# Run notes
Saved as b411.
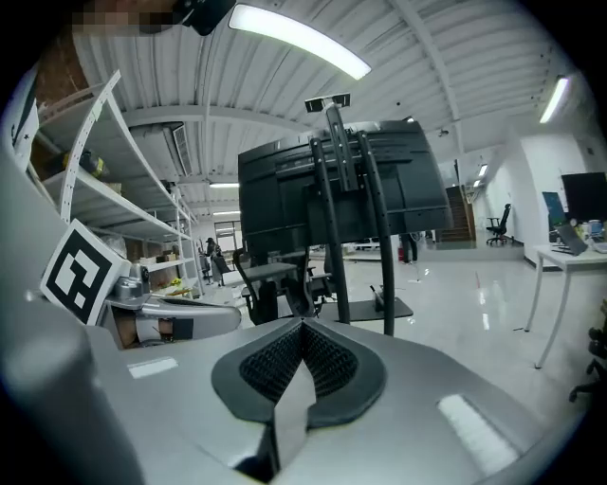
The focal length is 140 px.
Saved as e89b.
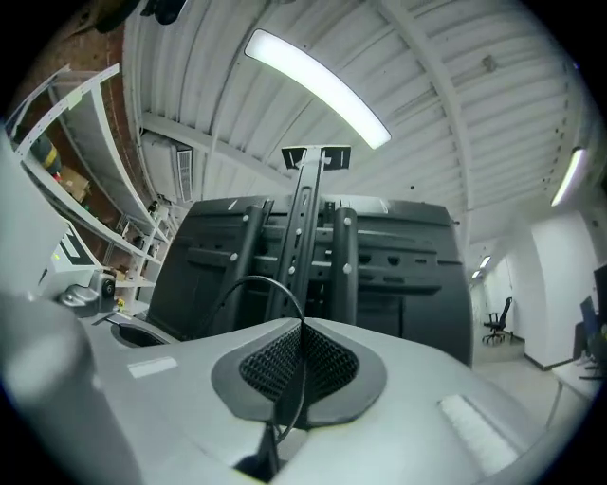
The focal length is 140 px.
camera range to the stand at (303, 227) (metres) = 0.316
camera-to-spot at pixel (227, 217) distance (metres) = 0.495
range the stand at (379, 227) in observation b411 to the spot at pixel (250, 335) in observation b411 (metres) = 0.579
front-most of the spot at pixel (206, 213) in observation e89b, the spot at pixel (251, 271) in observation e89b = spot at pixel (251, 271) in observation e89b
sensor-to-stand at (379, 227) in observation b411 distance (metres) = 0.533
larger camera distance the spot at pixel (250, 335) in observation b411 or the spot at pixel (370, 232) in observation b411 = spot at pixel (370, 232) in observation b411
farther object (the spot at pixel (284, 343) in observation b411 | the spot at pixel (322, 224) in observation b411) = spot at pixel (322, 224) in observation b411
